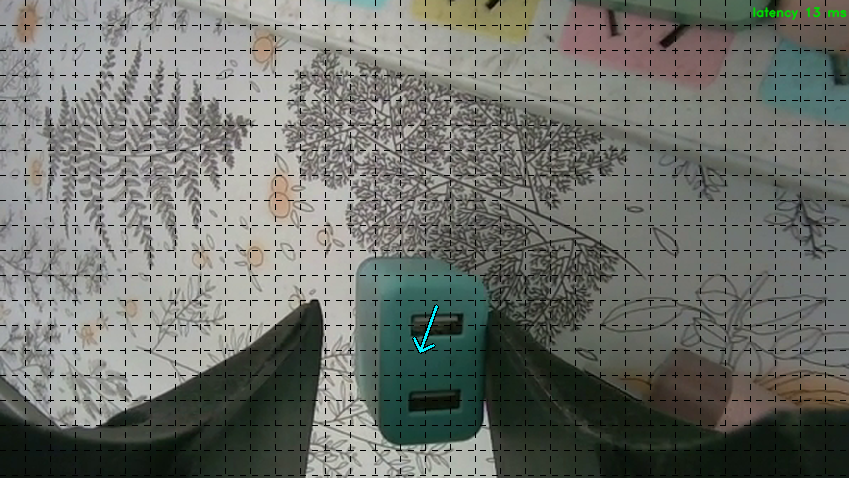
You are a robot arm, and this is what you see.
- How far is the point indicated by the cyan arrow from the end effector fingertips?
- Around 0.021 meters to the point indicated by the cyan arrow.
